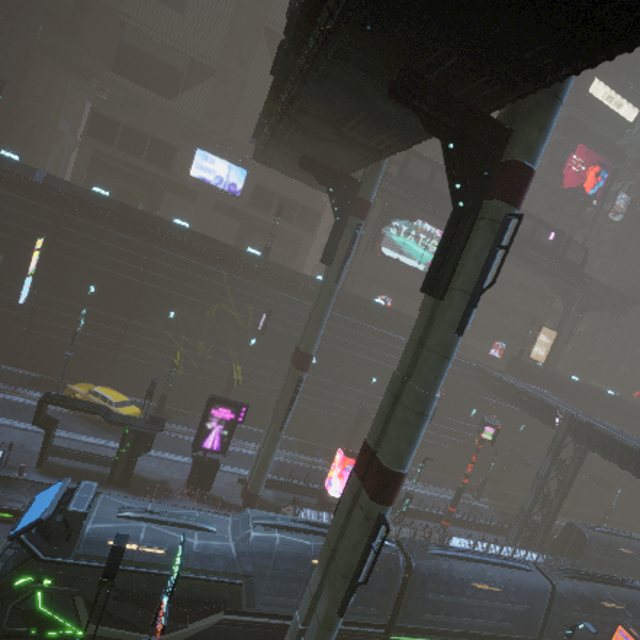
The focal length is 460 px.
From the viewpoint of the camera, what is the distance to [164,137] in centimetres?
5008

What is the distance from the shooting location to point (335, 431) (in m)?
43.0

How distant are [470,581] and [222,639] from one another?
34.5 ft

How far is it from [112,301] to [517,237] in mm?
35860

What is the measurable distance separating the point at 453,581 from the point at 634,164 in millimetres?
67601

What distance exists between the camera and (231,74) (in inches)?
1985

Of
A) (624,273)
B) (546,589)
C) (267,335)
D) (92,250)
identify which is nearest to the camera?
(546,589)

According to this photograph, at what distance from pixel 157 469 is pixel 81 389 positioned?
27.1 feet

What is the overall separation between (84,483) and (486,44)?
17764 mm

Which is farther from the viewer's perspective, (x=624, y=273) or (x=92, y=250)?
(x=624, y=273)

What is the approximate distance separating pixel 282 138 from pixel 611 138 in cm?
5184

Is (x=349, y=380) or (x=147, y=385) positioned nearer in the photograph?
(x=147, y=385)

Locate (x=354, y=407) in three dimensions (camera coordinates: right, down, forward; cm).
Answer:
(342, 827, 4274)

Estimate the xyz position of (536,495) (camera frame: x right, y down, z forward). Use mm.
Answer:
(16584, 13463, 32844)

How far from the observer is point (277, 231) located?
53.8m

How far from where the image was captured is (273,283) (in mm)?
40128

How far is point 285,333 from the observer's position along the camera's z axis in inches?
1585

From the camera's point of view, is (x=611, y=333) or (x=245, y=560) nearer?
(x=245, y=560)

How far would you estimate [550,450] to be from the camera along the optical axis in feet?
108

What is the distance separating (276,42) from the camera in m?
51.2

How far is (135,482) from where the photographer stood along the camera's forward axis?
87.6 ft

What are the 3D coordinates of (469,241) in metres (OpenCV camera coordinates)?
(4.20, -2.14, 12.76)

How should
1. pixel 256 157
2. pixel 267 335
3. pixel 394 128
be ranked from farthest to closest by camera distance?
1. pixel 267 335
2. pixel 256 157
3. pixel 394 128
